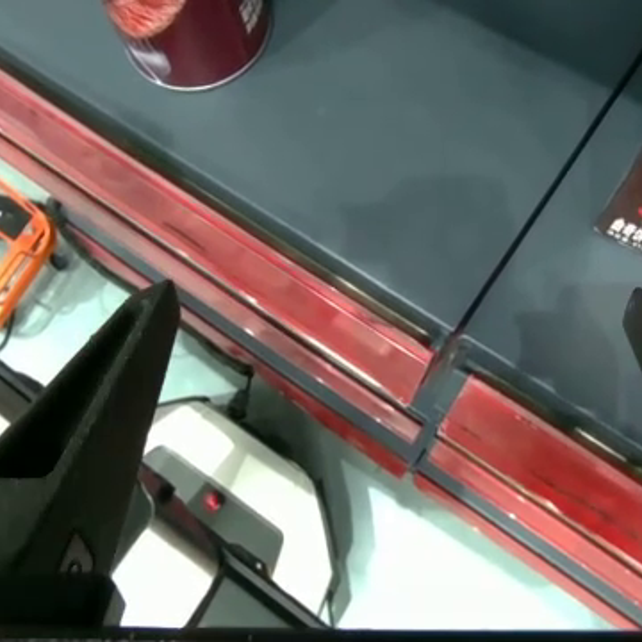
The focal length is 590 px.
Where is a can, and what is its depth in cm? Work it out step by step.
Position in the image: (195, 38)
Edges: (127, 45), (264, 45)
Span in the image = 264 - 127 = 137 px
Actual span ~ 5.6 cm
Depth = focal length * actual span / span in the image = 590 * 5.6 / 137 = 24.1 cm
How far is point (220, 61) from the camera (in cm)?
24.4
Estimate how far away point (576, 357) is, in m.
0.220
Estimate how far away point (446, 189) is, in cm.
23.8
